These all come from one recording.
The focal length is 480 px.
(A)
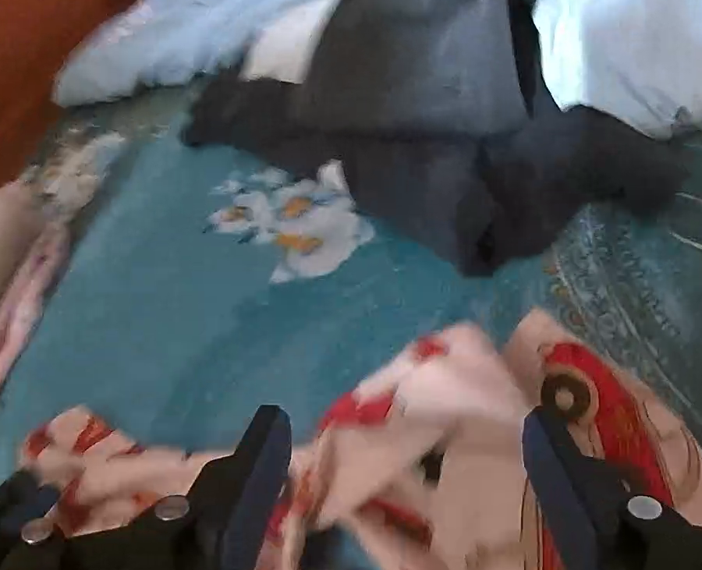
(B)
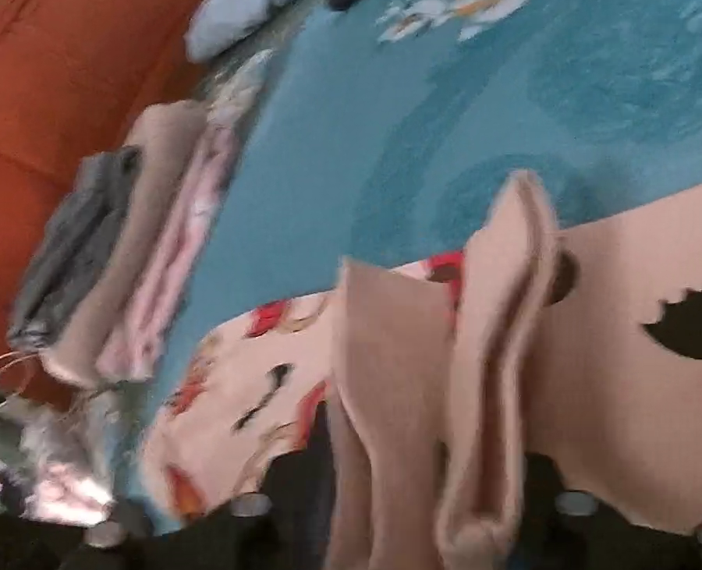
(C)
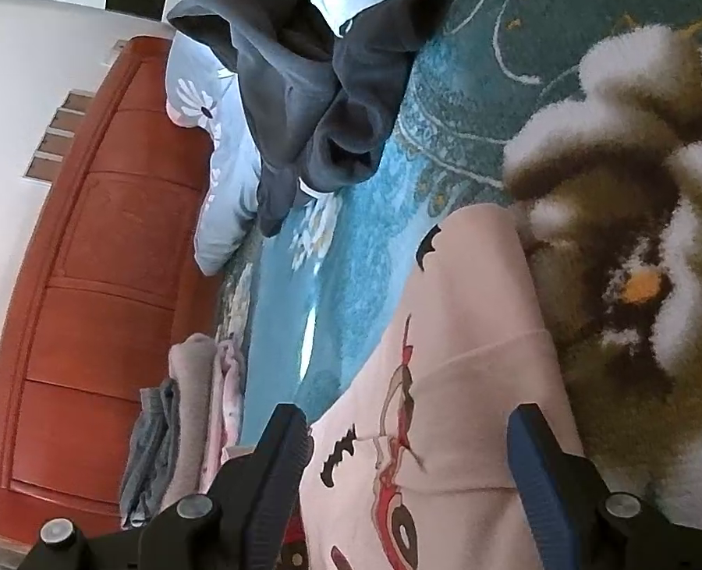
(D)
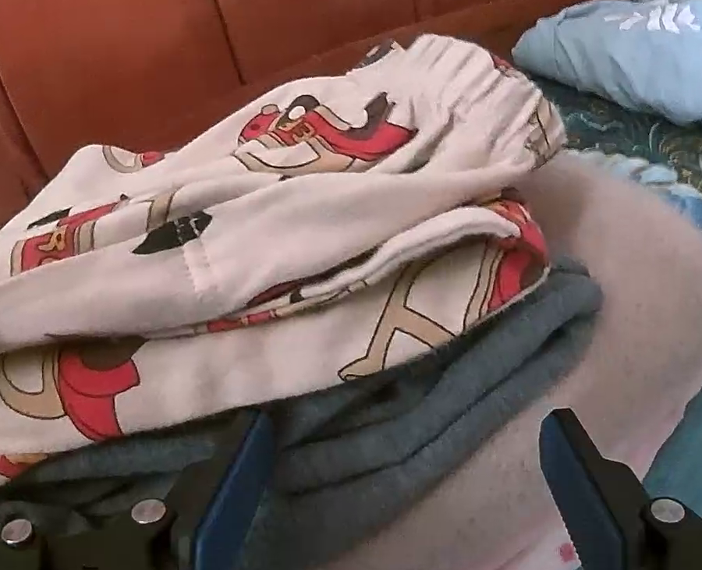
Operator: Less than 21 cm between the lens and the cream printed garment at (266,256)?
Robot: yes
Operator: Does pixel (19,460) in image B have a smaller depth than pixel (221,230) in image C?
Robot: yes
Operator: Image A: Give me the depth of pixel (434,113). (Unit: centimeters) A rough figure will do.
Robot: approx. 28 cm
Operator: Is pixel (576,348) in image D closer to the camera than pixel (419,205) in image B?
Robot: yes
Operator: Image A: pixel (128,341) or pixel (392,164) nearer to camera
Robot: pixel (392,164)
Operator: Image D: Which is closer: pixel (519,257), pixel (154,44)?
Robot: pixel (519,257)
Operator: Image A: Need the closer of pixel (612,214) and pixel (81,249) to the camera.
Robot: pixel (612,214)
